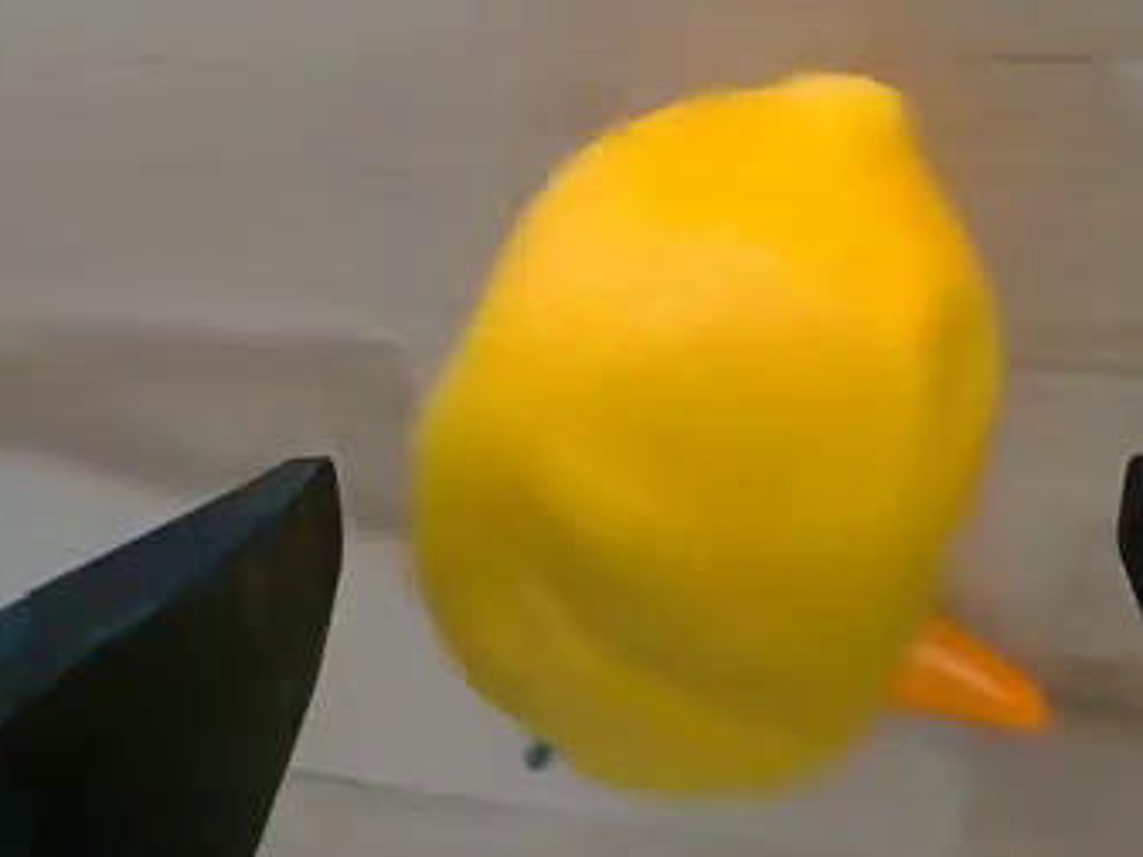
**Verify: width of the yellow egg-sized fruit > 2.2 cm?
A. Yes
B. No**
A

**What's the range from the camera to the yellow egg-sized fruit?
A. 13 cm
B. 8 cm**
B

